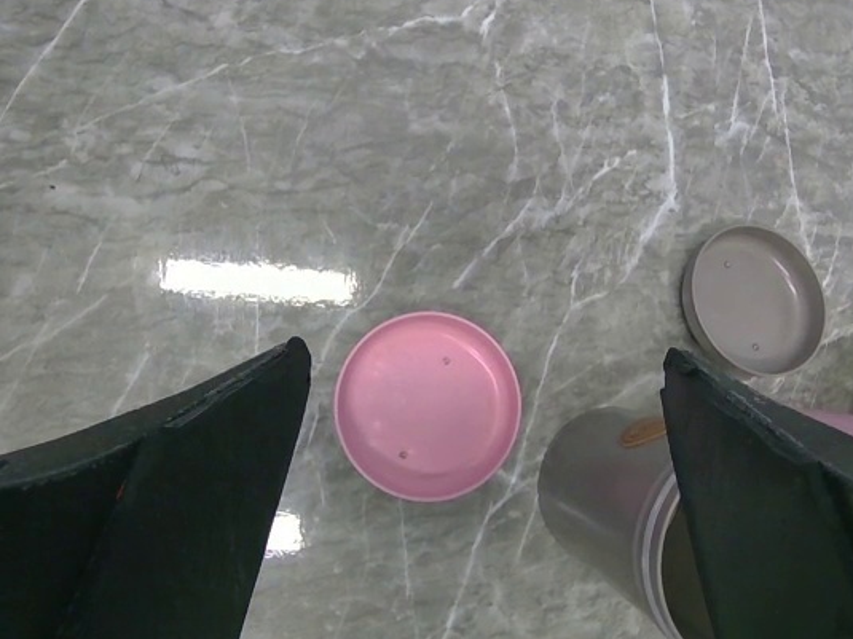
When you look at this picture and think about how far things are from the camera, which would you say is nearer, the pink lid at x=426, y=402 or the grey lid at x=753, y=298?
The pink lid, it seems.

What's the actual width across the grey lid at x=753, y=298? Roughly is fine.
I'd estimate 11 cm.

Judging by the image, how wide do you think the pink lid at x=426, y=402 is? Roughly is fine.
That'd be about 11 cm.

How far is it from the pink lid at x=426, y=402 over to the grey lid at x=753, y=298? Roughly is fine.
Roughly 25 cm.

